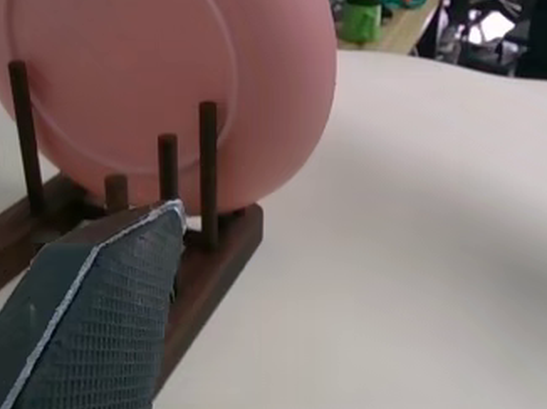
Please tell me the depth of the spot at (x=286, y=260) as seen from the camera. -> 14.1 inches
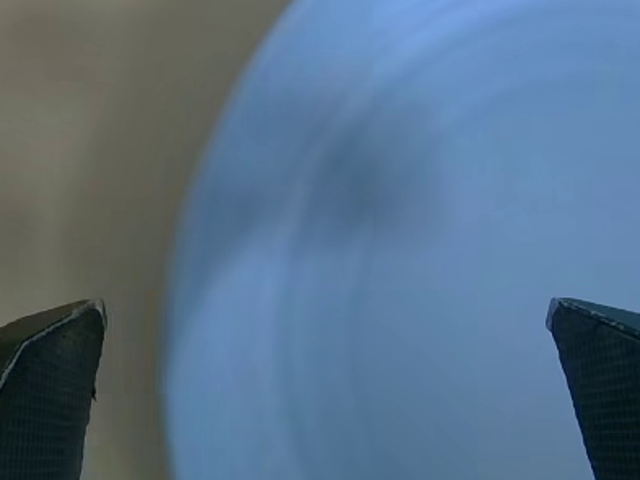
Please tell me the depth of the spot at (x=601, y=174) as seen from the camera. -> 6.0 inches
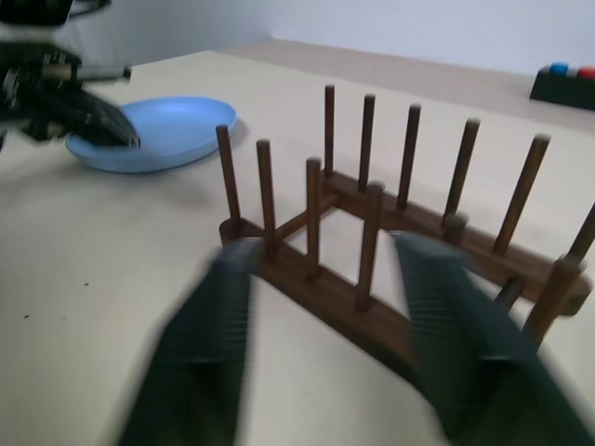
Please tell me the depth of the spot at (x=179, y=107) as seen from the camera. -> 20.3 inches
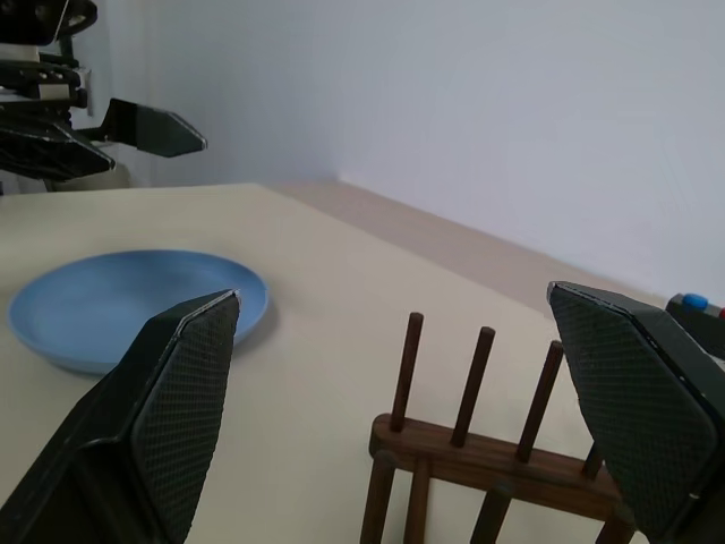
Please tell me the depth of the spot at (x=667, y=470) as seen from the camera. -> 2.5 inches
